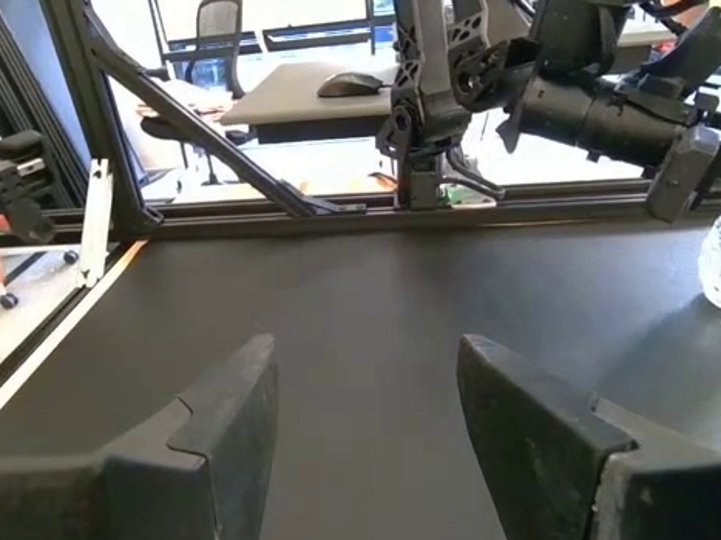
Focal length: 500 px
[request] is the spot at (195, 261) behind the spot at (351, 367) depth-wise
Return a boolean.
[reply] True
[request] Could you check if the spot at (538, 247) is closer to the camera than 0.3 m? Return a boolean.
[reply] False
[request] What distance separates the spot at (670, 62) from the camera? (in m) No need to be exact.
[reply] 0.35 m
